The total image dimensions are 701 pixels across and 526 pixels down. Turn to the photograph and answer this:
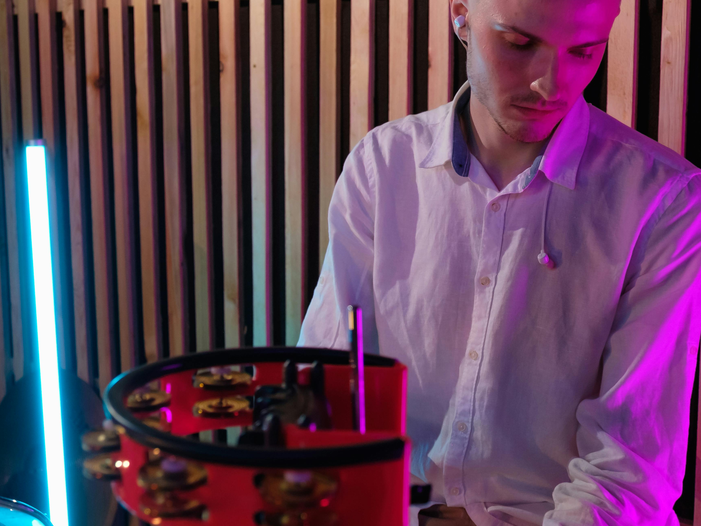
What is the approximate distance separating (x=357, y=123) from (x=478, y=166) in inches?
25.3

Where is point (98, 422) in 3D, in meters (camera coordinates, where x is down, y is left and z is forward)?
(0.48, 0.76, 2.86)

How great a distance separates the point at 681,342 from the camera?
1.51 meters

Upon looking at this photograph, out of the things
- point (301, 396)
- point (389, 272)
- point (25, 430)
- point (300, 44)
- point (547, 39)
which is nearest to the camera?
point (301, 396)

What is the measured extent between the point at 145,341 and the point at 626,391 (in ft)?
5.42

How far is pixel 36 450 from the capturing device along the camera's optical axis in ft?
9.54

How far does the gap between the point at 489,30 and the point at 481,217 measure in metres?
0.32

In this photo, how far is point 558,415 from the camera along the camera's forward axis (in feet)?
5.20

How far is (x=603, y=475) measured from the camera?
1432 millimetres

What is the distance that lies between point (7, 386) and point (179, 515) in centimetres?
276

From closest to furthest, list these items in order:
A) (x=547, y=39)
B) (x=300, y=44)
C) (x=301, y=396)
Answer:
(x=301, y=396)
(x=547, y=39)
(x=300, y=44)

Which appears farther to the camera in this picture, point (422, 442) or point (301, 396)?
point (422, 442)

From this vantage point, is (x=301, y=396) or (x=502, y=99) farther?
(x=502, y=99)

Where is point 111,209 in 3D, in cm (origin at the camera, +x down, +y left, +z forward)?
(-16, 71, 285)

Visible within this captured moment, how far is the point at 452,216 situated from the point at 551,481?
0.46 m

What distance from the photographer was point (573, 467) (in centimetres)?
147

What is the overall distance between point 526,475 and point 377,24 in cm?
113

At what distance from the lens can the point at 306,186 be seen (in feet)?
7.84

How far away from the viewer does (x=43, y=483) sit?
2.87 meters

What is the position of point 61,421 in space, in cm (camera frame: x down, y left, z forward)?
(44, 79, 261)

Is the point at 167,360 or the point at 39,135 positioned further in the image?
the point at 39,135

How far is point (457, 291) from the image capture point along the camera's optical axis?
164 centimetres

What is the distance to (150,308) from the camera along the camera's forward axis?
2756 mm
